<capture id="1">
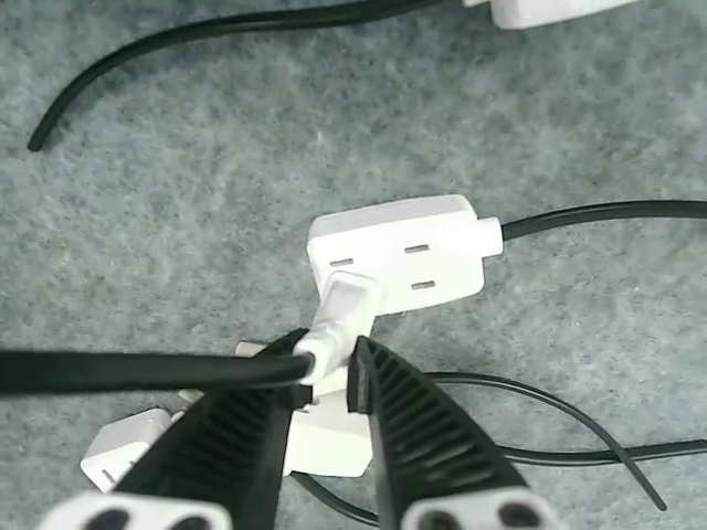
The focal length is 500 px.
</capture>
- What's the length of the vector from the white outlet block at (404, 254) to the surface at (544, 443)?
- 0.111m
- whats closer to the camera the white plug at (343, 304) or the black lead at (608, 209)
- It's the white plug.
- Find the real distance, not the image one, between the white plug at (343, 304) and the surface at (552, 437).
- Roughly 0.118m in a straight line.
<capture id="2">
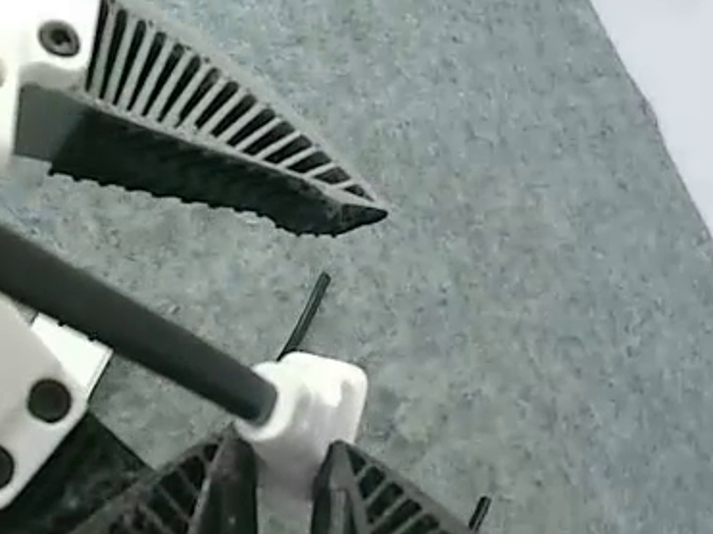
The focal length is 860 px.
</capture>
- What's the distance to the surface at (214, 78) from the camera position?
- 0.142m, roughly.
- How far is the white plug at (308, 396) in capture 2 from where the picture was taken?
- Its depth is about 0.124m.
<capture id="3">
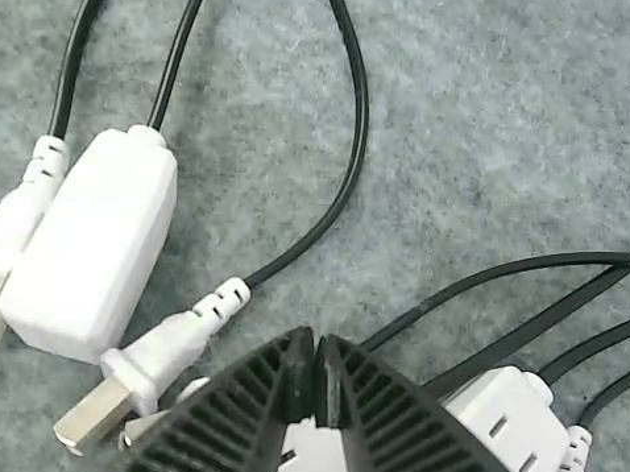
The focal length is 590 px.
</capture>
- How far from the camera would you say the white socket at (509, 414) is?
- The camera is 0.148m from the white socket at (509, 414).
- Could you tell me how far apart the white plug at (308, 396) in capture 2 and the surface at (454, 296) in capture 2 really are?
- Roughly 0.299m.
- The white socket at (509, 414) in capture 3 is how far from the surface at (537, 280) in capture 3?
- About 0.051m apart.
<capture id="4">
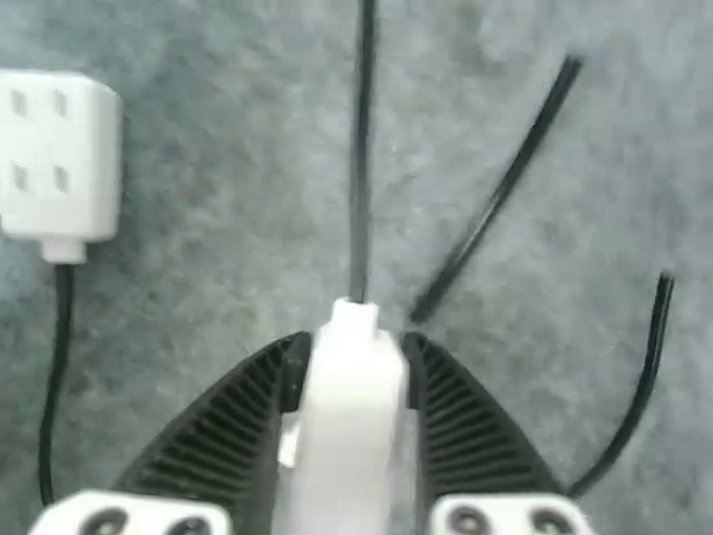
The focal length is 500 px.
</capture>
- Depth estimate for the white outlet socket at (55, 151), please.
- 0.148m.
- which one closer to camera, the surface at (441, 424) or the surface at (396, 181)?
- Closer: the surface at (441, 424)
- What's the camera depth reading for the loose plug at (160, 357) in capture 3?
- It's 0.134m away.
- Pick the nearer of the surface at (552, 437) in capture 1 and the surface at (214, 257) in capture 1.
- The surface at (214, 257) in capture 1, I think.
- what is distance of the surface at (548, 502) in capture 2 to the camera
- About 0.391m from the camera.
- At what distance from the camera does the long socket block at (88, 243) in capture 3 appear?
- About 0.130m.
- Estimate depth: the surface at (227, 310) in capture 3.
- Roughly 0.149m from the viewpoint.
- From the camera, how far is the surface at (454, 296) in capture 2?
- Its depth is about 0.419m.
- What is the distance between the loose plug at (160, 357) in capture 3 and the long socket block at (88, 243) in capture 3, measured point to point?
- I get 0.029m.
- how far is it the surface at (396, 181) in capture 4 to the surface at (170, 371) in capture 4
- Straight line: 0.103m.
